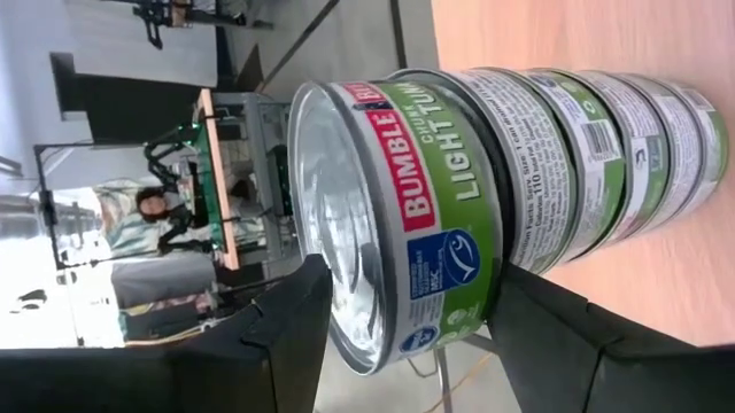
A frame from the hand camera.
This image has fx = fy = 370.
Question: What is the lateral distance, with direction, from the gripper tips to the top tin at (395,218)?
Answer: 5 mm to the left

